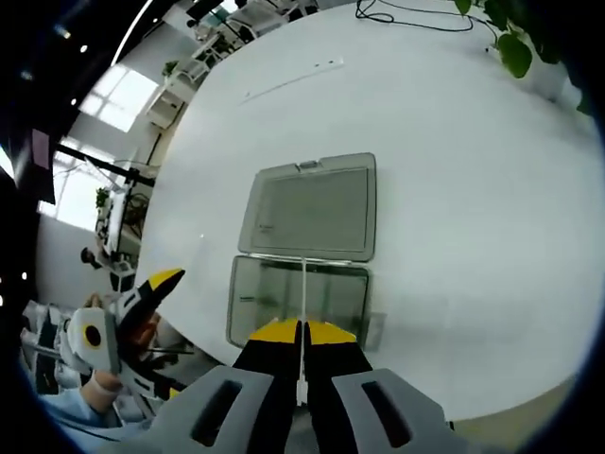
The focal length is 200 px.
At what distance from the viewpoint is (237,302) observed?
0.23 meters

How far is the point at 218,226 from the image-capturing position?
333mm

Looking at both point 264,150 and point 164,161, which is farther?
point 164,161

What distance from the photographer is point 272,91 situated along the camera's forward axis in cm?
36.4

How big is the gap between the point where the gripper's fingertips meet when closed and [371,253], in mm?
78

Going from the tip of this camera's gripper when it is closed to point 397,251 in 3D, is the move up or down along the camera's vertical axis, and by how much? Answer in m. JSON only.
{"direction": "up", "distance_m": 0.042}

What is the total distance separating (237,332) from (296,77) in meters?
0.48

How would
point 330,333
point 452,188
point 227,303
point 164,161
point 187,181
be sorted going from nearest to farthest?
point 330,333
point 452,188
point 227,303
point 187,181
point 164,161

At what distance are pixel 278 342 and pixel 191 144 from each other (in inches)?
24.67

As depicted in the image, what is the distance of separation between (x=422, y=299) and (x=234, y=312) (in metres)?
0.21

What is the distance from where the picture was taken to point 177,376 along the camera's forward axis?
0.23 metres

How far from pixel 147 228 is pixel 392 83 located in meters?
0.79

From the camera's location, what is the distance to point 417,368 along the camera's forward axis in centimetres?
14.8

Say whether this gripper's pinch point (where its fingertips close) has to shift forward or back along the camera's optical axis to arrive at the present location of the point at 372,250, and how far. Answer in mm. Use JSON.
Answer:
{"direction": "forward", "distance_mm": 38}

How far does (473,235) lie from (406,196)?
0.288ft

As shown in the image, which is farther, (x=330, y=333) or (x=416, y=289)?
(x=416, y=289)

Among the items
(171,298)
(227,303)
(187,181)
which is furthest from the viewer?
(187,181)

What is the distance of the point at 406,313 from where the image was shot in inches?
6.72

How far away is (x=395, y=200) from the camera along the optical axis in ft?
0.66

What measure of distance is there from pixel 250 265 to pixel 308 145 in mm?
188

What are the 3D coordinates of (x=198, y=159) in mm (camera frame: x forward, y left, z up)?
(446, 274, 188)

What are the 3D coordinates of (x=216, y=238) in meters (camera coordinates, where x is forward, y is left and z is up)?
(0.328, 0.151, -0.013)

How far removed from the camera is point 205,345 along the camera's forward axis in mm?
295

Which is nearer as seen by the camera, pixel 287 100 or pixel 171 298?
pixel 287 100

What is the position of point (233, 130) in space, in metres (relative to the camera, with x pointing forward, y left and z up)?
(0.394, 0.160, 0.231)

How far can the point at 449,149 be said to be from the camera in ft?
0.58

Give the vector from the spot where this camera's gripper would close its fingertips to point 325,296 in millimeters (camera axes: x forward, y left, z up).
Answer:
(90, -21, -11)
